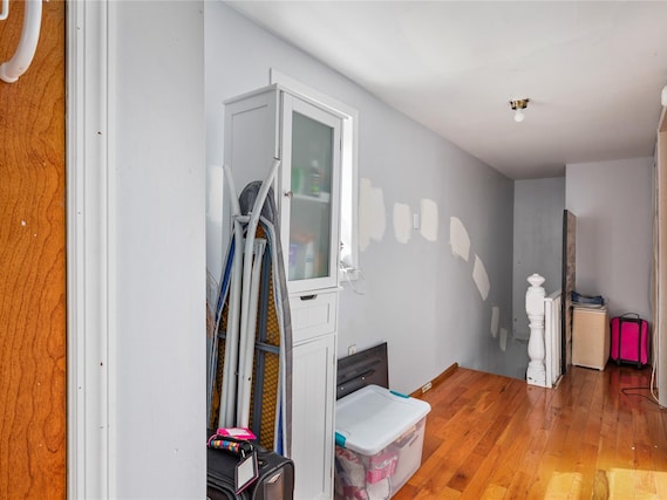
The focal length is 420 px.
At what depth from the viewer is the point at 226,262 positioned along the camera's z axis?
1610 mm

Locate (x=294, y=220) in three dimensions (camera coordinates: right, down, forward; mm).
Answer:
(-161, -123, 1772)

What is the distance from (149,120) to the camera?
71cm

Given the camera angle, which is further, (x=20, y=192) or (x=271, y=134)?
(x=271, y=134)

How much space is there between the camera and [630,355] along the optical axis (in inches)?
167

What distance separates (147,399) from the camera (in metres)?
0.71

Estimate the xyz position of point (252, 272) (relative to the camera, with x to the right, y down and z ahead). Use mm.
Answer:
(-297, 82, 1562)

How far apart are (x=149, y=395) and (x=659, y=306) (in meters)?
3.58

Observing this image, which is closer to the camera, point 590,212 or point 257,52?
point 257,52

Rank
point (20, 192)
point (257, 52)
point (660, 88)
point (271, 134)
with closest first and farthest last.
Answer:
point (20, 192) → point (271, 134) → point (257, 52) → point (660, 88)

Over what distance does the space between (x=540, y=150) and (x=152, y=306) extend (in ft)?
14.6

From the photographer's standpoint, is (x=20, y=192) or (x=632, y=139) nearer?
(x=20, y=192)

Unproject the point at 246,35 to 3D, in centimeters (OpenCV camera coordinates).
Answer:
(-39, -97, 193)

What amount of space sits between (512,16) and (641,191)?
149 inches

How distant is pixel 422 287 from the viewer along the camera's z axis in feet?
11.7

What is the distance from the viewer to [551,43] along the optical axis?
2.06 meters

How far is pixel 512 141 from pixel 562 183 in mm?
2384

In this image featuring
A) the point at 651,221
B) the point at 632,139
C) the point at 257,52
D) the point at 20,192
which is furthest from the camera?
the point at 651,221

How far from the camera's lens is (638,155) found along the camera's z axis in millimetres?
4414

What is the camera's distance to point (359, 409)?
2278 mm

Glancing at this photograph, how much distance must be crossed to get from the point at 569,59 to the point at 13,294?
2601 mm

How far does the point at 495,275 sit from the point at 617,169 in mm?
1821

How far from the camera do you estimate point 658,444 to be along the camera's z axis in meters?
2.57
